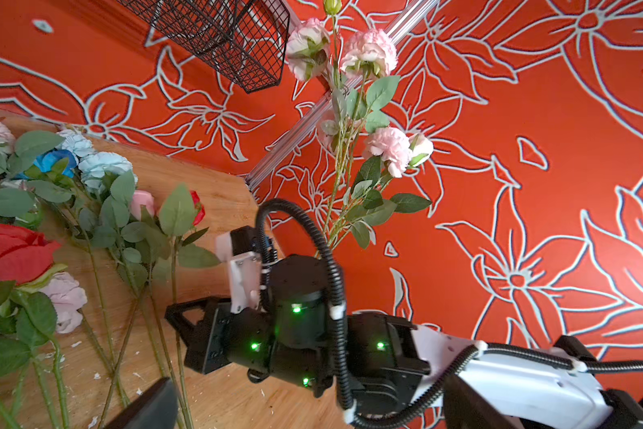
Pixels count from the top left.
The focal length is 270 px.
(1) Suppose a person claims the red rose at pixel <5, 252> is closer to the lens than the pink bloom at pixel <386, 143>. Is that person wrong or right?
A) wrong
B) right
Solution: B) right
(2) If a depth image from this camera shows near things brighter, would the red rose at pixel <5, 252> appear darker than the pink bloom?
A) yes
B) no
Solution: B) no
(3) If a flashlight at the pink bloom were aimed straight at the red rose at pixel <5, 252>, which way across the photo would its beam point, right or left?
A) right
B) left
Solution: B) left
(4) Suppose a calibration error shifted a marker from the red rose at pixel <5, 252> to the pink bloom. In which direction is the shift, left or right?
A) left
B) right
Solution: B) right
